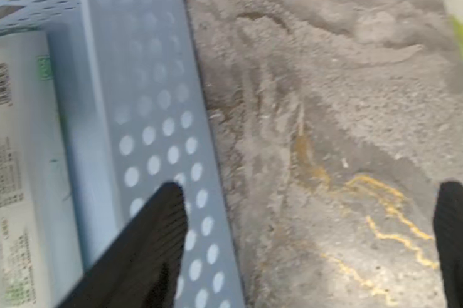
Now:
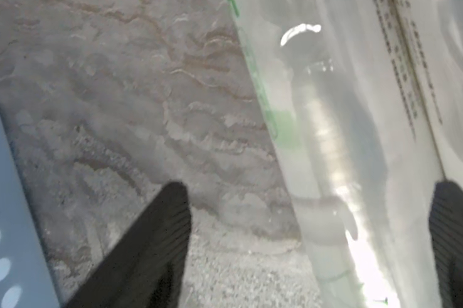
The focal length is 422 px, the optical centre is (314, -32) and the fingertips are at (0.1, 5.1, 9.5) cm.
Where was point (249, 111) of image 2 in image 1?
out of view
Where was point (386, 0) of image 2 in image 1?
out of view
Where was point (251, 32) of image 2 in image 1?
out of view
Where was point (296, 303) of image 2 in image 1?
[420, 102]
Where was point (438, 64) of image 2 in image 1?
out of view
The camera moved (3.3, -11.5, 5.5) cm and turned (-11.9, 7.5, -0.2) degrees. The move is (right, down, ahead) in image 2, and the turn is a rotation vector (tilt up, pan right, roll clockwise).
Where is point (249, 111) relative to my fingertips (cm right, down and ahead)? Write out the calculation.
Same point in image 1: out of view, so can't triangulate
Depth by eye ≈ 17.3 cm
Right of the camera ≈ -2.7 cm
Down from the camera ≈ 5.5 cm
Offset = (right, down, depth) - fingertips = (-2.7, 5.5, 17.3) - (0.1, 5.1, 9.5) = (-2.8, 0.4, 7.8) cm
Would closing now pinch that exact spot? no
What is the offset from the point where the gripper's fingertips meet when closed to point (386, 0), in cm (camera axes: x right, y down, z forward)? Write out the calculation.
Same point in image 1: out of view, so can't triangulate
Depth by eye ≈ 11.2 cm
Right of the camera = (x - centre x) · depth / focal length = (386 - 314) · 11.2 / 422 = 1.9 cm
Down from the camera = (y - centre y) · depth / focal length = (0 - (-32)) · 11.2 / 422 = 0.8 cm
Offset = (right, down, depth) - fingertips = (1.9, 0.8, 11.2) - (0.1, 5.1, 9.5) = (1.8, -4.3, 1.7) cm
Would closing now pinch that exact spot? no
